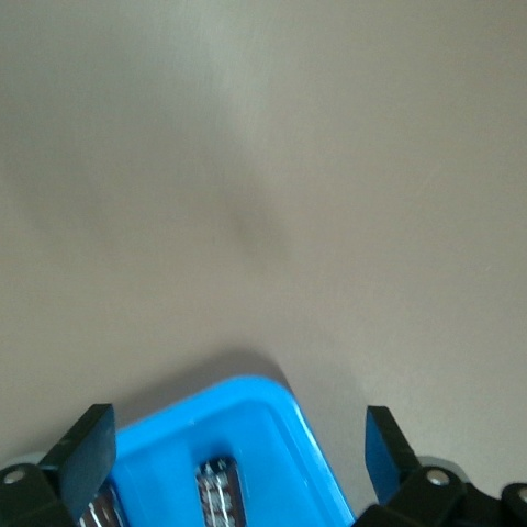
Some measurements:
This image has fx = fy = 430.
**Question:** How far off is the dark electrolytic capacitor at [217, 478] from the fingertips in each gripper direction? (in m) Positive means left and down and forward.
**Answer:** +0.022, +0.083, +0.102

